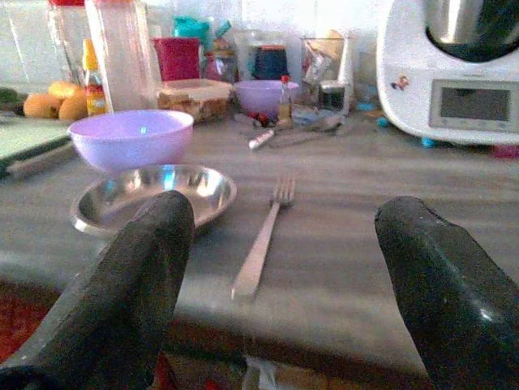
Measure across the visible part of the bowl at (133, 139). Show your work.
True size ~ 12.9 cm
Edge pixels: (76, 149), (192, 129)
Size in pixels = sqrt((192 - 76)**2 + (149 - 129)**2) = 118 px
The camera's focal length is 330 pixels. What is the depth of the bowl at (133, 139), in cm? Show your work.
Distance from the camera = focal length * true size / size in pixels = 330 * 12.9 / 118 = 36.1 cm
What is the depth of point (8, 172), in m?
0.421
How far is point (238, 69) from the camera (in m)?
0.764
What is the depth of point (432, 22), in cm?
49.9
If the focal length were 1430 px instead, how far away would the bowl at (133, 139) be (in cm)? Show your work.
Distance from the camera = focal length * true size / size in pixels = 1430 * 12.9 / 118 = 156.3 cm
